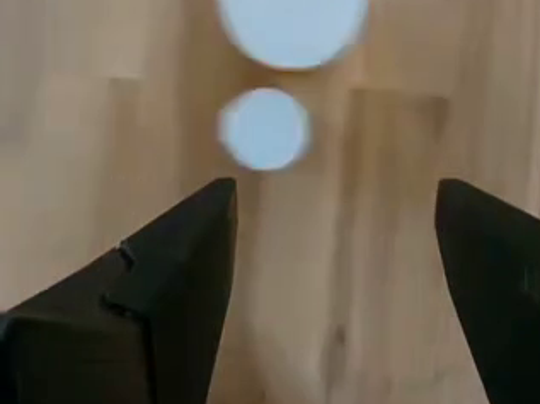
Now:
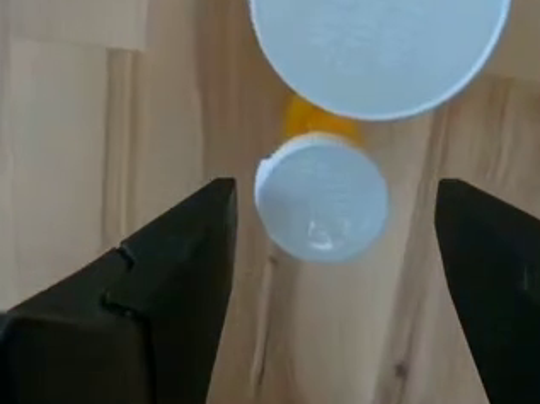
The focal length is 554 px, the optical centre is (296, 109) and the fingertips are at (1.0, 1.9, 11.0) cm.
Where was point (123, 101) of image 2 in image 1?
[121, 118]
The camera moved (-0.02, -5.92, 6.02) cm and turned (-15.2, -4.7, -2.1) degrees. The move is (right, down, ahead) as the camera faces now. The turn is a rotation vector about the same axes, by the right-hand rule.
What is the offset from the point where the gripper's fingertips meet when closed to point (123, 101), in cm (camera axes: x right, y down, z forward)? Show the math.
Same point in image 1: (121, 118)
Lens distortion: small
Corrected for the turn = (121, 118) rotated by (15.2, 4.7, 2.1) degrees = (168, -36)
Parallax in y = -36 − 101 = -137 px
Pixels from centre = -36 − 109 = -145 px
Depth = (focal length × move down − pixels from centre × move ahead) / parallax = (554 × (-5.92) − (-145) × 6.02) / (-137) = (-3279.68 − (-872.9)) / (-137) = -2406.78 / (-137) = 17.6 cm
Right of the camera = (x − centre x) × depth / focal length = (123 − 296) × 17.6 / 554 = -5.5 cm
Down from the camera = (y − centre y) × depth / focal length = (101 − 109) × 17.6 / 554 = -0.3 cm
Offset = (right, down, depth) − fingertips = (-5.5, -0.3, 17.6) − (1.0, 1.9, 11.0) = (-6.5, -2.2, 6.6) cm
If I closed now, would that point be between the fingertips? no
